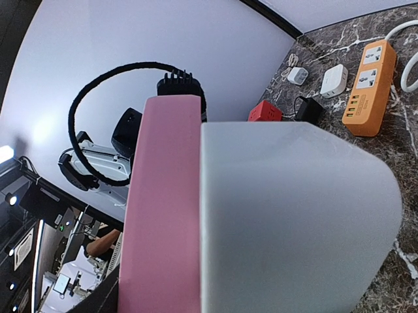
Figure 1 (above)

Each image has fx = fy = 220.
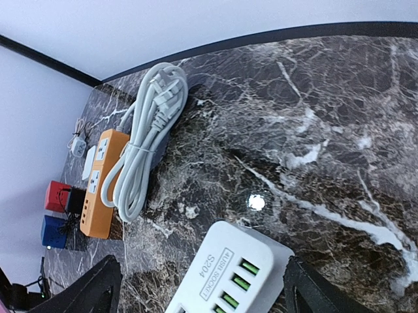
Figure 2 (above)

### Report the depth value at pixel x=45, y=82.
Depth: 23.9 in.

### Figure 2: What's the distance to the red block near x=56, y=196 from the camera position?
Close to 18.2 in.

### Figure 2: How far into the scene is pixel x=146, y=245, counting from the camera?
Somewhere near 8.6 in.

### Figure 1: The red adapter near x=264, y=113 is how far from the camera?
Somewhere near 19.3 in.

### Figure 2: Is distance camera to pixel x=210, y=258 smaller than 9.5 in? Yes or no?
Yes

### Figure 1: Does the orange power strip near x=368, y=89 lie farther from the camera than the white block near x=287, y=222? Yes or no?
Yes

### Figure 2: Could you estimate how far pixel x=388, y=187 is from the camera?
Approximately 3.6 in.

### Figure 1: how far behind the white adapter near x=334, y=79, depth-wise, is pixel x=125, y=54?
13.1 in behind.

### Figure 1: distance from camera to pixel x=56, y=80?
About 26.7 in from the camera.

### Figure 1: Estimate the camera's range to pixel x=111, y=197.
Maybe 21.1 in.

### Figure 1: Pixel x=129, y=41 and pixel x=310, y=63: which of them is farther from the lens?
It would be pixel x=129, y=41.

